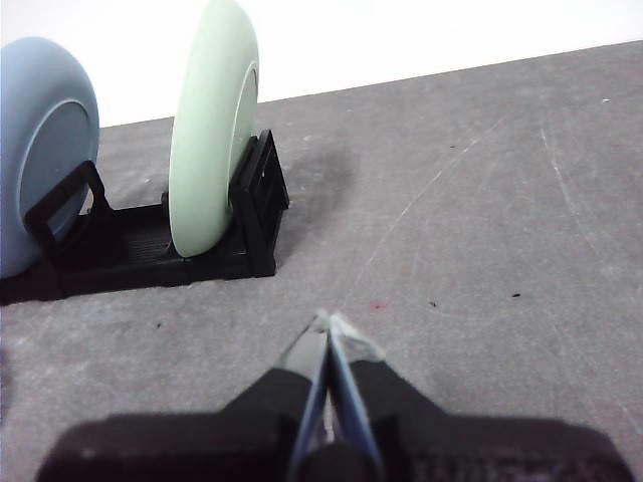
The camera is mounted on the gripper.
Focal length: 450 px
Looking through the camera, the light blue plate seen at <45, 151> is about 13.8in away.
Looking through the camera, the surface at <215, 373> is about 11.3in away.
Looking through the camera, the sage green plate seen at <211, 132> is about 10.9in away.
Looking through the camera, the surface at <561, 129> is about 19.1in away.
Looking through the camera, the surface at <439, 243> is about 14.1in away.
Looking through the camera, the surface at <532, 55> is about 27.8in away.
